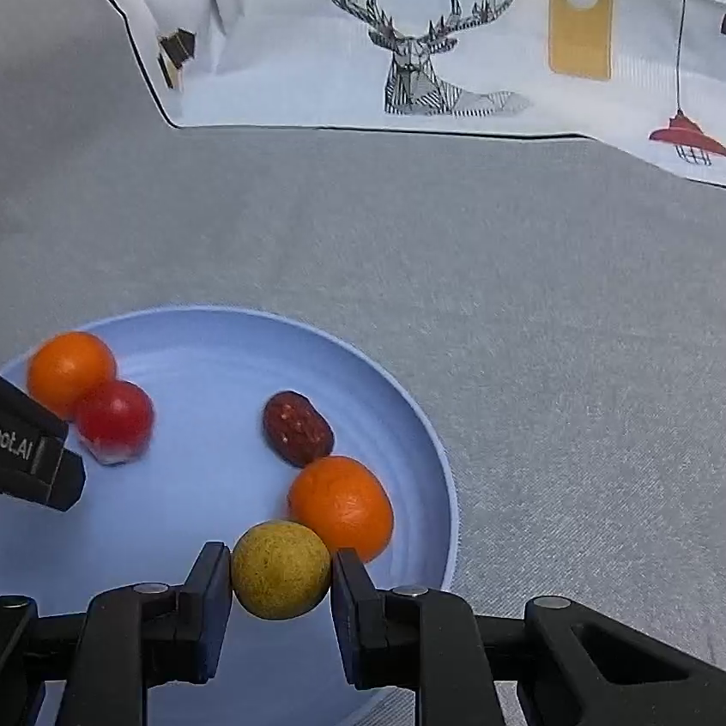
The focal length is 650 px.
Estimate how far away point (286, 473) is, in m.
0.243
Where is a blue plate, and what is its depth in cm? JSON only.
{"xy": [209, 367], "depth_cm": 27.4}
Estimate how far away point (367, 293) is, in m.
0.323
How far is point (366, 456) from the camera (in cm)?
23.8
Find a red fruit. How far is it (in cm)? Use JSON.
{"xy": [114, 418], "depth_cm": 23.3}
